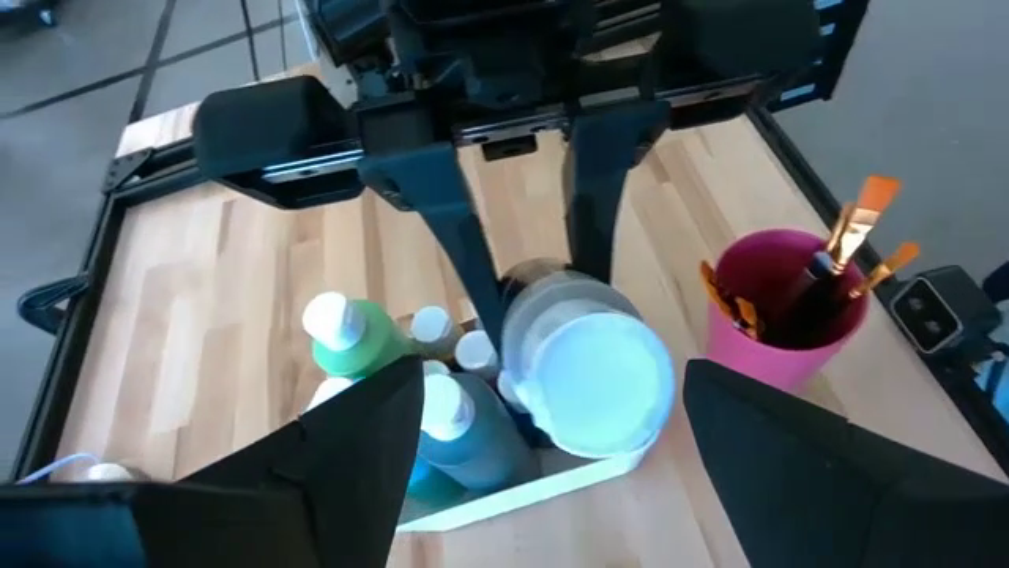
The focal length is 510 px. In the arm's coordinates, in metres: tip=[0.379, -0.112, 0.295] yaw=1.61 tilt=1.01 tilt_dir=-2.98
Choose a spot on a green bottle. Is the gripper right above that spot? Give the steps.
Green bottle: at (358, 340)
Spot straight below the gripper: (556, 377)
Error right in the image ≈ -0.121 m
Error up in the image ≈ 0.100 m
Image right, in the arm's axes = (cos(yaw), sin(yaw)) = (cos(1.61), sin(1.61)) = (-0.039, 0.999)
Image up, in the arm's axes = (-sin(yaw), cos(yaw)) = (-0.999, -0.039)
Move = error right × image right + error up × image up = -0.121 × (-0.039, 0.999) + 0.100 × (-0.999, -0.039) = (-0.095, -0.125) m
New position = tip + move = (0.379, -0.112) + (-0.095, -0.125) = (0.284, -0.237) m
Distance to move = √((-0.095)² + (-0.125)²) = 0.157 m
Lined up (within 0.02 m)? 0.157 ≥ 0.02, so no
